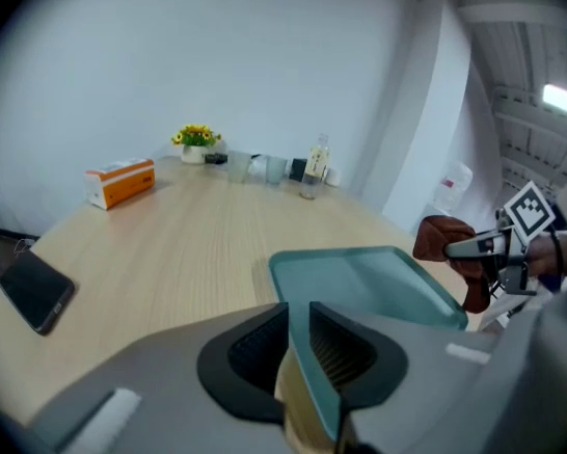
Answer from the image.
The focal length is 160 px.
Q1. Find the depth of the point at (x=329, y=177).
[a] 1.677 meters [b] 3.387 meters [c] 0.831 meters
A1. [c] 0.831 meters

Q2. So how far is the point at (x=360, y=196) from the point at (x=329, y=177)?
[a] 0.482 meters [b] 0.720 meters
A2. [a] 0.482 meters

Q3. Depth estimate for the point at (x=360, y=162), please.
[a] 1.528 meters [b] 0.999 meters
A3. [b] 0.999 meters

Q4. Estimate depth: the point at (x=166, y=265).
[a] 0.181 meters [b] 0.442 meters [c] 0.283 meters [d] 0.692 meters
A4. [a] 0.181 meters

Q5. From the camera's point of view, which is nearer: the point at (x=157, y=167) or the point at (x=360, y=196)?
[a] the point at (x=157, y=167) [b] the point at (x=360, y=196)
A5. [a] the point at (x=157, y=167)

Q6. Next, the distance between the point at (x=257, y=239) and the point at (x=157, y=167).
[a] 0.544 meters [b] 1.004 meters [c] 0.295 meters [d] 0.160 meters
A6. [a] 0.544 meters

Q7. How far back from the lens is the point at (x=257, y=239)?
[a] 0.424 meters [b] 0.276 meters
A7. [b] 0.276 meters

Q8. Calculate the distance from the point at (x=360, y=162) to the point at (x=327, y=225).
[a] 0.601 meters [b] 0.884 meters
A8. [b] 0.884 meters

